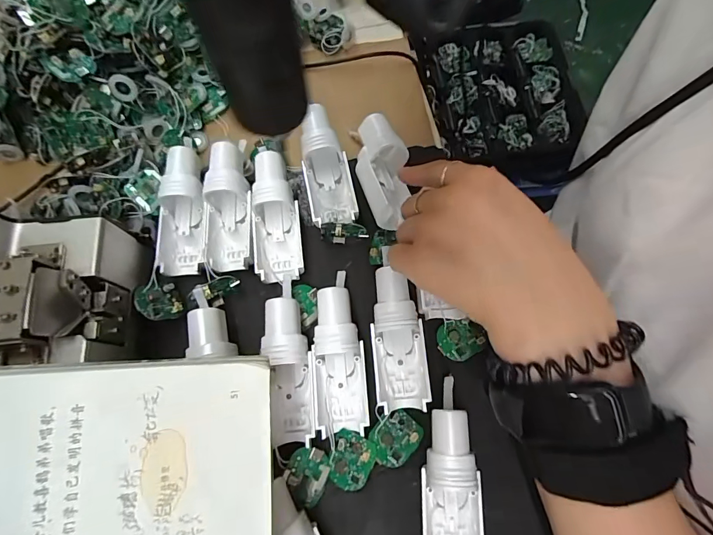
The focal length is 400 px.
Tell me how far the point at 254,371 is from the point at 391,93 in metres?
0.287

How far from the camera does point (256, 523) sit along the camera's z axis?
18.8 cm

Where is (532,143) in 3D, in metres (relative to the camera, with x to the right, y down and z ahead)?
(0.310, -0.217, 0.696)

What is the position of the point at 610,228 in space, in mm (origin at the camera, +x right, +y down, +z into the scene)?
(135, -21, 211)

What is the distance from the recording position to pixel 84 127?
0.321 metres

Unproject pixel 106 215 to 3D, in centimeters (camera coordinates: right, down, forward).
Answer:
(-19.3, -4.0, 30.6)

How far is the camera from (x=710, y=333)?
16.7cm

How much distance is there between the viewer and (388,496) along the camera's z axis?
265 mm

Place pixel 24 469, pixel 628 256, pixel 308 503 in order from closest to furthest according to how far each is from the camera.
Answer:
1. pixel 24 469
2. pixel 628 256
3. pixel 308 503

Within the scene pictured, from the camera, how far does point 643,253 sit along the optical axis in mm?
196

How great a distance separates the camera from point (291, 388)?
10.33 inches

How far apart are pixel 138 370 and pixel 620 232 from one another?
0.814 ft

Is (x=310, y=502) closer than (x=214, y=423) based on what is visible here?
No

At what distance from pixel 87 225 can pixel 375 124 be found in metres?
0.206

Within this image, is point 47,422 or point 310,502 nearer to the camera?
point 47,422

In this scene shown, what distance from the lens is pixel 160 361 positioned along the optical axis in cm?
19.3

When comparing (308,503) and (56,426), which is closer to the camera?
(56,426)

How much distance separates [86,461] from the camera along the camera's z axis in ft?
0.555

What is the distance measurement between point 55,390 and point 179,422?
53mm

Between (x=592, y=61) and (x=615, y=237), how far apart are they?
51.16 inches

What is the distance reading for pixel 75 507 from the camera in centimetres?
16.5

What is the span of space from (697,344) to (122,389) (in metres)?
0.254

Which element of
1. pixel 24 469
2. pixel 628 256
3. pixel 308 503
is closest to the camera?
pixel 24 469
